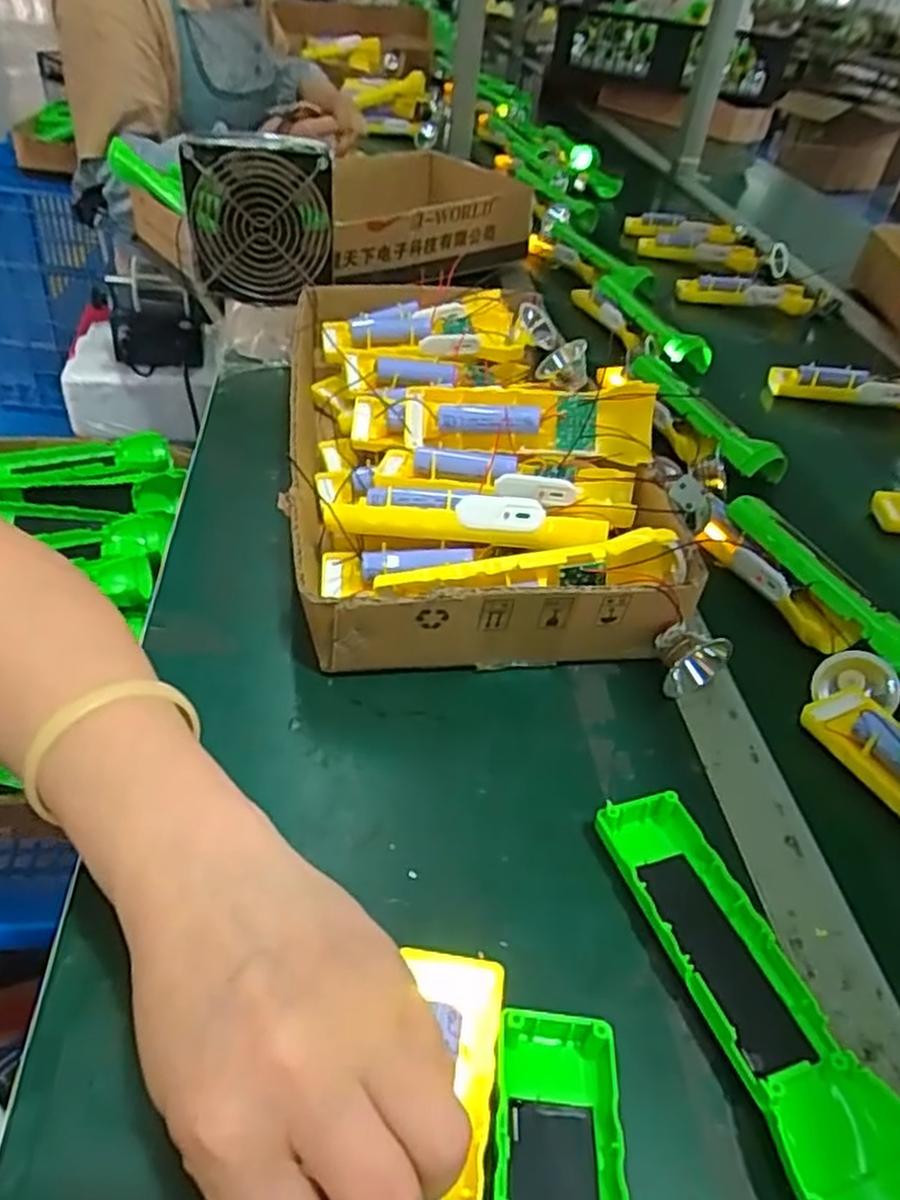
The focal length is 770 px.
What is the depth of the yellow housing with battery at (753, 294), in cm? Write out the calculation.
Edge pixels: (674, 286), (815, 302)
Physical span: about 18.0 cm
Span in pixels = sqrt((815 - 674)^2 + (302 - 286)^2) = 142 px
Distance from the camera = focal length * physical span / span in pixels = 770 * 18.0 / 142 = 97.6 cm
